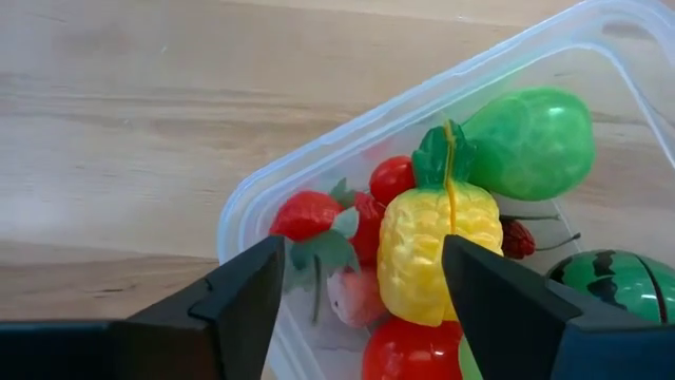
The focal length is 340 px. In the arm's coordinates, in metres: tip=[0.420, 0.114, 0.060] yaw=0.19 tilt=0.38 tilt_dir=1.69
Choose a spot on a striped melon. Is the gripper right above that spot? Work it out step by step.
Striped melon: at (612, 279)
Going straight down, the gripper lands at: (362, 241)
Offset right in the image ≈ 0.097 m
Offset up in the image ≈ -0.014 m
Image right, in the arm's axes = (cos(yaw), sin(yaw)) = (cos(0.19), sin(0.19)) = (0.982, 0.189)
Image up, in the arm's axes = (-sin(yaw), cos(yaw)) = (-0.189, 0.982)
Move = offset right · image right + offset up · image up = 0.097 · (0.982, 0.189) + (-0.014) · (-0.189, 0.982) = (0.098, 0.005) m
Goal = tip + move = (0.420, 0.114) + (0.098, 0.005) = (0.518, 0.119) m
Distance to move = √(0.098² + 0.005²) = 0.098 m
Lined up (within 0.02 m)? 0.098 ≥ 0.02, so no
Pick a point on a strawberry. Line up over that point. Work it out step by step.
Strawberry: at (307, 214)
Going straight down, the gripper lands at: (362, 241)
Offset right in the image ≈ -0.022 m
Offset up in the image ≈ 0.010 m
Image right, in the arm's axes = (cos(yaw), sin(yaw)) = (cos(0.19), sin(0.19)) = (0.982, 0.189)
Image up, in the arm's axes = (-sin(yaw), cos(yaw)) = (-0.189, 0.982)
Move = offset right · image right + offset up · image up = -0.022 · (0.982, 0.189) + 0.010 · (-0.189, 0.982) = (-0.023, 0.006) m
Goal = tip + move = (0.420, 0.114) + (-0.023, 0.006) = (0.397, 0.120) m
Distance to move = √((-0.023)² + 0.006²) = 0.024 m
Lined up already (within 0.02 m)? 0.024 ≥ 0.02, so no
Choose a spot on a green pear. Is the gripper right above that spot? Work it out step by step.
Green pear: at (533, 143)
Going straight down, the gripper lands at: (362, 241)
Offset right in the image ≈ 0.065 m
Offset up in the image ≈ 0.038 m
Image right, in the arm's axes = (cos(yaw), sin(yaw)) = (cos(0.19), sin(0.19)) = (0.982, 0.189)
Image up, in the arm's axes = (-sin(yaw), cos(yaw)) = (-0.189, 0.982)
Move = offset right · image right + offset up · image up = 0.065 · (0.982, 0.189) + 0.038 · (-0.189, 0.982) = (0.057, 0.050) m
Goal = tip + move = (0.420, 0.114) + (0.057, 0.050) = (0.477, 0.164) m
Distance to move = √(0.057² + 0.050²) = 0.076 m
Lined up (within 0.02 m)? 0.076 ≥ 0.02, so no
